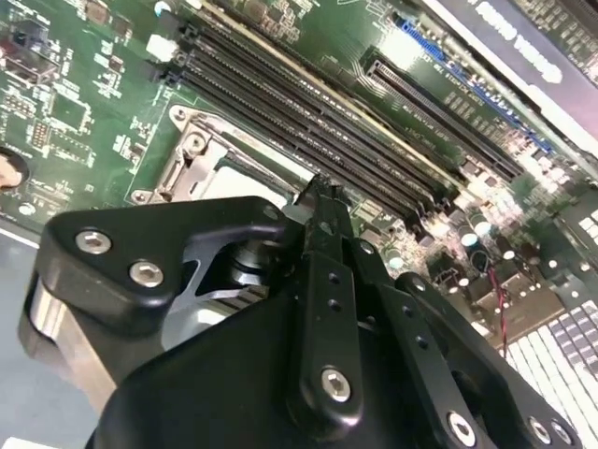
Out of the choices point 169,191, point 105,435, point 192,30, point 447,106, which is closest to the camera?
point 105,435

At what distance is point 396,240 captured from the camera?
0.212 meters

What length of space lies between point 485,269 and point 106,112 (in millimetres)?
206

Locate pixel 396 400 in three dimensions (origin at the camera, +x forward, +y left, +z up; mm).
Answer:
(73, -20, -35)

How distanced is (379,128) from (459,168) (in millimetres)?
47

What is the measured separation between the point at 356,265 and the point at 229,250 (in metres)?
0.038

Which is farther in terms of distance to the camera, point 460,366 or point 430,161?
point 430,161

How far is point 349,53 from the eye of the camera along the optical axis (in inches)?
6.03

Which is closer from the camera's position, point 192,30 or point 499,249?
point 192,30

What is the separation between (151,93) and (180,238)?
112 mm

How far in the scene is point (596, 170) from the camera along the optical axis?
0.103 meters

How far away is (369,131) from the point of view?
0.172 metres

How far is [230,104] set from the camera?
0.541ft

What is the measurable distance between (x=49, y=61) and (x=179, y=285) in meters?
0.148

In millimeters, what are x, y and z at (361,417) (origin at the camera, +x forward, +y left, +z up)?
(60, -10, -32)

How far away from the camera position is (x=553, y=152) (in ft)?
0.571

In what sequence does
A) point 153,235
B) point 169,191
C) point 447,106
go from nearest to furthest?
point 153,235
point 447,106
point 169,191

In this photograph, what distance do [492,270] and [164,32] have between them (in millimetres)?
191

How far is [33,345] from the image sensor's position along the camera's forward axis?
0.077m

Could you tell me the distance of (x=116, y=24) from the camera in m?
0.150

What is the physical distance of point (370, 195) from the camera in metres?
0.190

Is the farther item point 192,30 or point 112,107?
point 112,107

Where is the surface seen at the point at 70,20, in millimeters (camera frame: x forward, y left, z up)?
(151, 93, 83)
